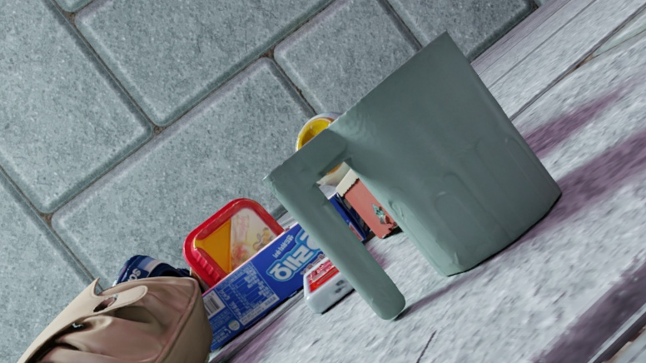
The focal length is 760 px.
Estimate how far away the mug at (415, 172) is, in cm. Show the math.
Edges: (328, 257), (505, 112)
Real size parallel to the image plane ≈ 12.2 cm
Size in pixels = √((505 − 328)² + (257 − 112)²) = 229 px
Depth = focal length × real size ÷ size in pixels = 760 × 12.2 ÷ 229 = 40.5 cm
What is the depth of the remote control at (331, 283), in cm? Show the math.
Edges: (306, 303), (342, 274)
Real size parallel to the image plane ≈ 3.8 cm
Size in pixels = √((342 − 306)² + (303 − 274)²) = 46 px
Depth = focal length × real size ÷ size in pixels = 760 × 3.8 ÷ 46 = 62.8 cm
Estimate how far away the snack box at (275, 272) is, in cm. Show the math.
Edges: (210, 324), (355, 213)
Real size parallel to the image plane ≈ 18.6 cm
Size in pixels = √((355 − 210)² + (324 − 213)²) = 183 px
Depth = focal length × real size ÷ size in pixels = 760 × 18.6 ÷ 183 = 77.2 cm
